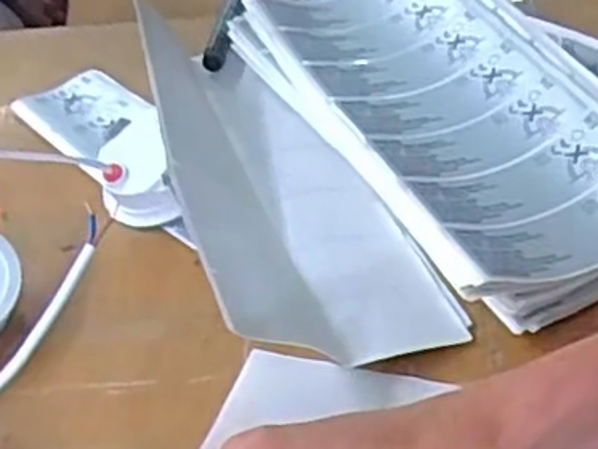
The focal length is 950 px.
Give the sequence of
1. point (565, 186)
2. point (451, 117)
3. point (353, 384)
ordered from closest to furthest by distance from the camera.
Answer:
1. point (353, 384)
2. point (565, 186)
3. point (451, 117)

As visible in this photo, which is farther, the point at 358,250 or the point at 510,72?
the point at 510,72

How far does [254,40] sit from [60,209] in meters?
0.165

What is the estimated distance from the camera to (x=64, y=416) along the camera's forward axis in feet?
1.442

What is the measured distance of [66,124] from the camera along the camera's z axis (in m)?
0.611

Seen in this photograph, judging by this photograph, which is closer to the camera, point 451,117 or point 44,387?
point 44,387

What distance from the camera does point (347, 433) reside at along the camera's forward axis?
28.2 centimetres

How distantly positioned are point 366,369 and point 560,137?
0.168m

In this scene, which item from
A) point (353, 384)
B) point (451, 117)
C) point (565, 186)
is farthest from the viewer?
point (451, 117)

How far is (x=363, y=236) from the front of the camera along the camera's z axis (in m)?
0.496

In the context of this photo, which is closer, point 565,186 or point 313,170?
point 565,186

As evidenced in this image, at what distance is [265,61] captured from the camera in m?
0.597

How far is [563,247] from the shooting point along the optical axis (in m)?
0.442

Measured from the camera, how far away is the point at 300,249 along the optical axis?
1.575ft

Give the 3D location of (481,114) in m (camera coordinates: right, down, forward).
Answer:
(0.103, -0.062, 0.526)

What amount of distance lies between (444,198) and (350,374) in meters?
0.102

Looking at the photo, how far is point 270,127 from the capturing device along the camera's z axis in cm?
57.5

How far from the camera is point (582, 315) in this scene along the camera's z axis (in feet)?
1.434

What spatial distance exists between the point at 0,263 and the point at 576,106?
12.10 inches

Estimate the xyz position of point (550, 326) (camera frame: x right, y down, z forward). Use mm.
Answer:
(116, 47, 431)

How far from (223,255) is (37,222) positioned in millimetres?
164

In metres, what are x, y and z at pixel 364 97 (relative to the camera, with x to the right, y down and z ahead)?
(0.038, -0.073, 0.542)

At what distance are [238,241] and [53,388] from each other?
0.109 m
